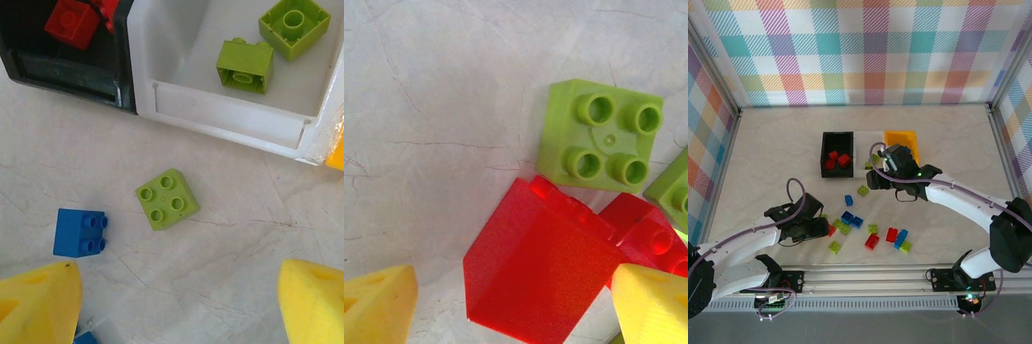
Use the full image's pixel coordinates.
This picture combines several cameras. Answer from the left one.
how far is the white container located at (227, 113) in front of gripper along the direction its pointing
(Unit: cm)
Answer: 12 centimeters more.
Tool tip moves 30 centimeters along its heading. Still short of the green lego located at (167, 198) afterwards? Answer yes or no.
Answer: no
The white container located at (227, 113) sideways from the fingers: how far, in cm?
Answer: Should be 3 centimeters right.
